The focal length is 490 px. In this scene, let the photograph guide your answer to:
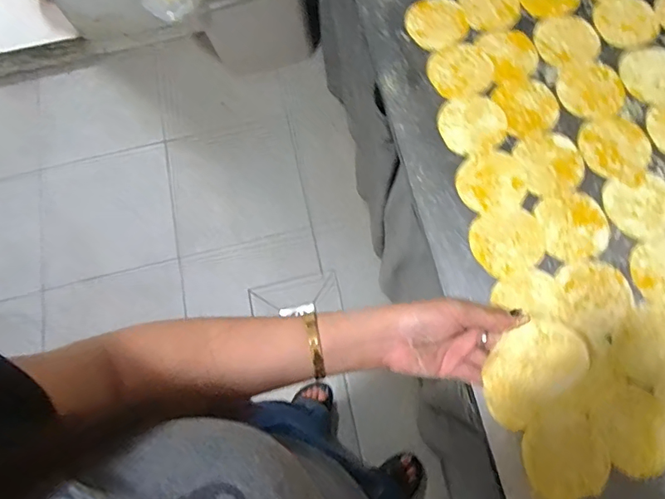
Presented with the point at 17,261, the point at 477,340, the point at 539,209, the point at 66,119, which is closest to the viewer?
the point at 477,340

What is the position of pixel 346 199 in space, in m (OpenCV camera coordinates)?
(0.045, -0.148, 1.412)

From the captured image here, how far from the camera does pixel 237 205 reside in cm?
149.7

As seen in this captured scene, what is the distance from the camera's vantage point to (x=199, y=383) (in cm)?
36.0

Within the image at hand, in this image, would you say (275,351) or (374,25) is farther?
(374,25)

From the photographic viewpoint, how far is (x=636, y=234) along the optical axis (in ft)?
1.75

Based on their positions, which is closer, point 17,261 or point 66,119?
point 17,261

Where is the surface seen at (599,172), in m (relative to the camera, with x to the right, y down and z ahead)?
(0.323, -0.093, 0.559)

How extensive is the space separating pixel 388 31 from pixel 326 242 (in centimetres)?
82.3

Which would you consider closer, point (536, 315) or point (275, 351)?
point (275, 351)

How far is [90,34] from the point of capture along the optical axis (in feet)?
5.34

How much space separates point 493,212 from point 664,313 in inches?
8.28

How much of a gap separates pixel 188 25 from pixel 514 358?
146.1cm

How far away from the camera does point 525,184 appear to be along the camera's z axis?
0.56m

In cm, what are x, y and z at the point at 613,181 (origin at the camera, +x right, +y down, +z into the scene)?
(33.7, -8.2, 55.5)

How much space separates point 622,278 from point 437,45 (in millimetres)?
370

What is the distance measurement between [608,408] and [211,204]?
1238mm

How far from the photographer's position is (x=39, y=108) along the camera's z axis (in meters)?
1.63

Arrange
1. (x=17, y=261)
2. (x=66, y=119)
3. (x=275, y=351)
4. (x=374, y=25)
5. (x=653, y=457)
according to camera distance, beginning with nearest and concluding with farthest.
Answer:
(x=275, y=351), (x=653, y=457), (x=374, y=25), (x=17, y=261), (x=66, y=119)

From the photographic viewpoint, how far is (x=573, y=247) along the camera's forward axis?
539 mm

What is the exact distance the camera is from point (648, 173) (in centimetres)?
55.1

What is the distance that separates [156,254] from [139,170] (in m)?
0.29

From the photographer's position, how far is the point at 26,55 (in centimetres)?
154.1
